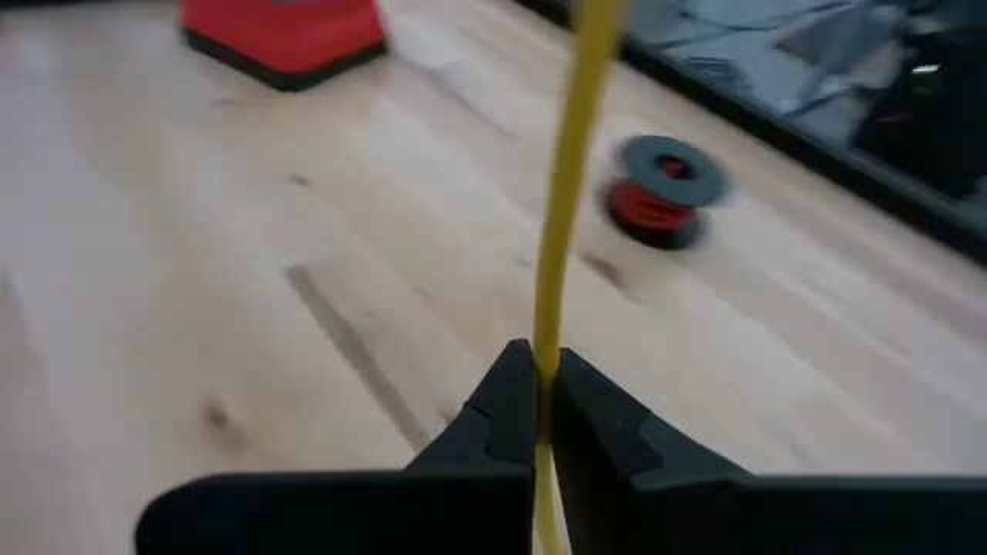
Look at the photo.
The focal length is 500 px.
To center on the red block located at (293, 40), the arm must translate left.
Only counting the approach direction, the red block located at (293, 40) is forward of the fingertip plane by 25.9 cm.
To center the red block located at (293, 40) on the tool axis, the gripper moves 14.2 cm left and 8.8 cm up.
